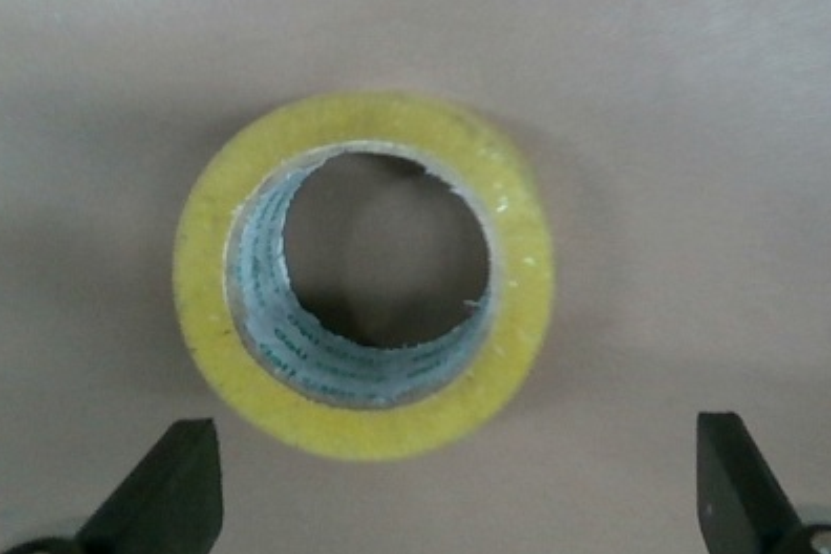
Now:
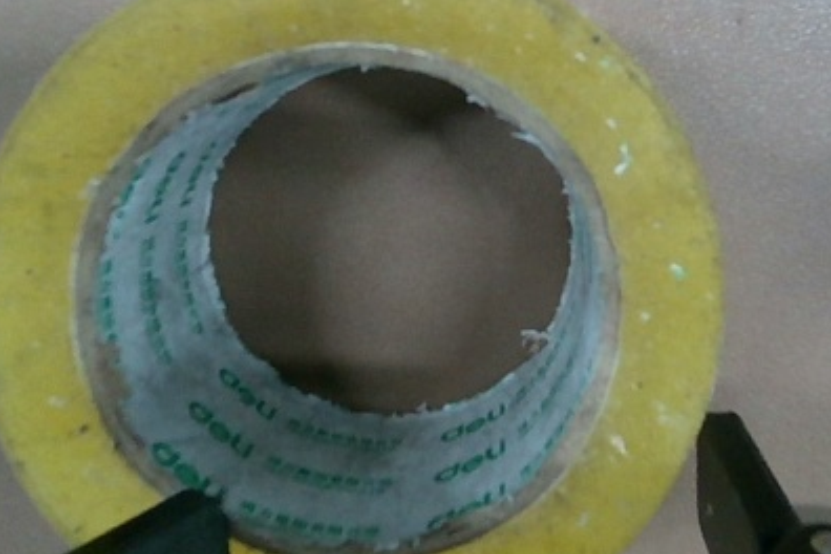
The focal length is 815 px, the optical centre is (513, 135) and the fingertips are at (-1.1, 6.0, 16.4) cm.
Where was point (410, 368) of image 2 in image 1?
[391, 302]
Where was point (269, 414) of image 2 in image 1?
[315, 342]
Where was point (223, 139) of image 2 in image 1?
[295, 183]
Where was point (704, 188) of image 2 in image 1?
[545, 218]
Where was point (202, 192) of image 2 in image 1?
[281, 213]
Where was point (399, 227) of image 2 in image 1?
[391, 231]
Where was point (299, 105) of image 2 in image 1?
[333, 164]
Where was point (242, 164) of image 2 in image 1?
[302, 195]
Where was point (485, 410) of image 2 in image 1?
[440, 345]
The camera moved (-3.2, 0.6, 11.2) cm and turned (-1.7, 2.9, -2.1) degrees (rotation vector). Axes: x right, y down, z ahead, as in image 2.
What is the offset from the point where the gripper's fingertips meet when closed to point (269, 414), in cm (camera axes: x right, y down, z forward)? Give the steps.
Same point in image 1: (315, 342)
Lens distortion: small
Corrected for the turn = (315, 342) rotated by (1.7, -2.9, 2.1) degrees = (265, 311)
Parallax in y = 311 - 414 = -103 px
Pixels from centre = 311 - 135 = 176 px
Depth = (focal length * move down - pixels from centre * move ahead) / parallax = (815 * 0.6 - 176 * 11.2) / (-103) = (489 - 1971.2) / (-103) = -1482.2 / (-103) = 14.4 cm
Right of the camera = (x - centre x) * depth / focal length = (269 - 513) * 14.4 / 815 = -4.3 cm
Down from the camera = (y - centre y) * depth / focal length = (414 - 135) * 14.4 / 815 = 4.9 cm
Offset = (right, down, depth) - fingertips = (-4.3, 4.9, 14.4) - (-1.1, 6.0, 16.4) = (-3.2, -1.1, -2.0) cm
If I closed now, would that point be between the fingertips? maybe
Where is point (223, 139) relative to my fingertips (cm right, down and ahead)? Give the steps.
Same point in image 1: (295, 183)
Lens distortion: small, but the point shifts too little to triangulate reliably
Depth by eye: about 14.8 cm
Right of the camera = (x - centre x) * depth / focal length = (223 - 513) * 14.8 / 815 = -5.3 cm
Down from the camera = (y - centre y) * depth / focal length = (139 - 135) * 14.8 / 815 = 0.1 cm
Offset = (right, down, depth) - fingertips = (-5.3, 0.1, 14.8) - (-1.1, 6.0, 16.4) = (-4.2, -5.9, -1.6) cm
If I closed now, would that point be between the fingertips? no
